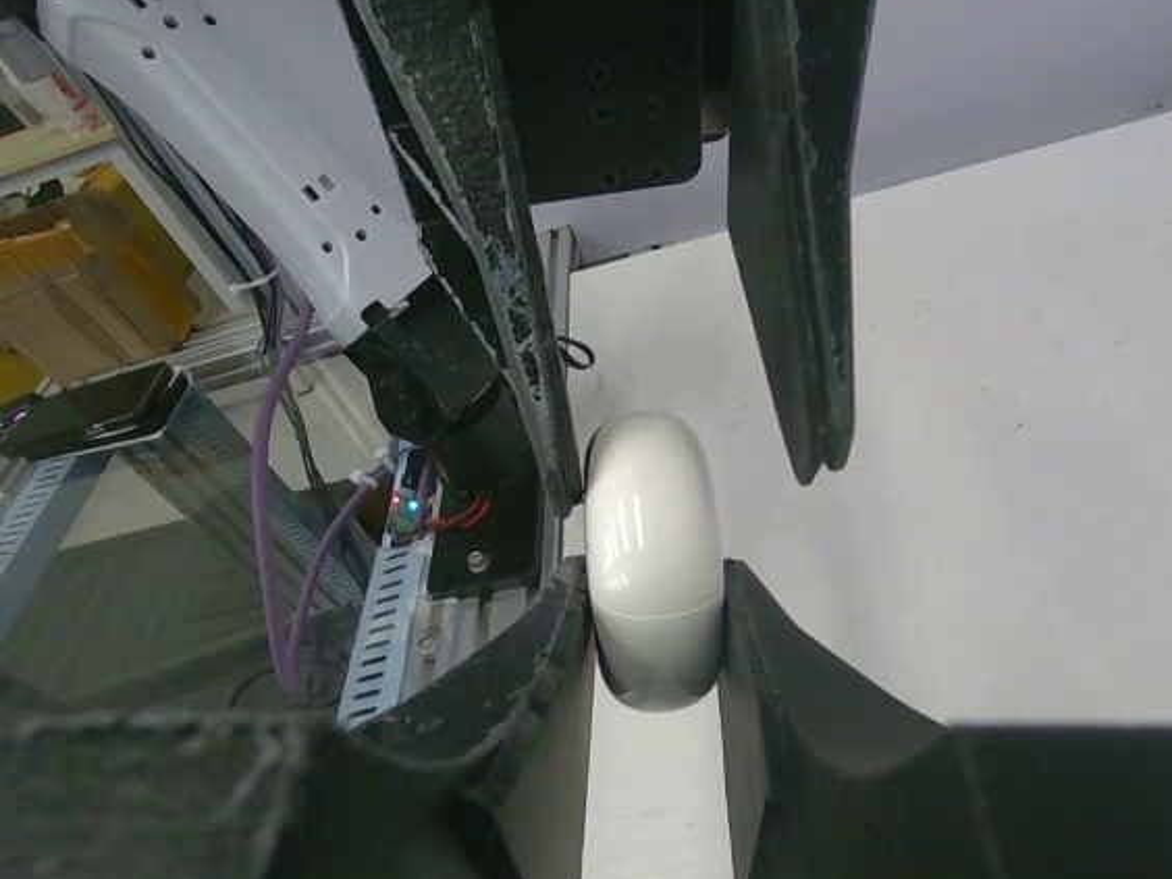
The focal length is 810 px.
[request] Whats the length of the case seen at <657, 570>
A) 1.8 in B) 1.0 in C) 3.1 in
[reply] A
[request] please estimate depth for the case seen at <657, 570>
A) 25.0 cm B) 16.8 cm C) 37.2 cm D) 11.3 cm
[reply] D
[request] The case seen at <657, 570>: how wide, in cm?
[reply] 2.0 cm
